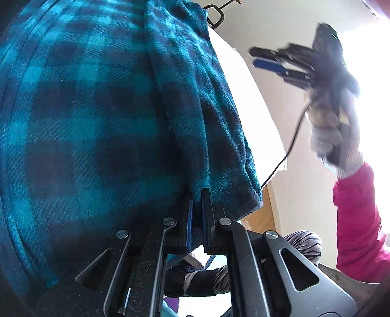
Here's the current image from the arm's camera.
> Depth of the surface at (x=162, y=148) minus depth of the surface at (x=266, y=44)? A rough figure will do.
approximately -81 centimeters
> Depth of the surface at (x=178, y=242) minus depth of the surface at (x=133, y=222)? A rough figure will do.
approximately -4 centimeters
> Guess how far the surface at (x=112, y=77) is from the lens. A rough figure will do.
approximately 11 centimeters
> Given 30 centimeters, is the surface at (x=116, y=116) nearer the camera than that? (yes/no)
yes
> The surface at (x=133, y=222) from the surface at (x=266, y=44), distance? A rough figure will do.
approximately 151 centimeters
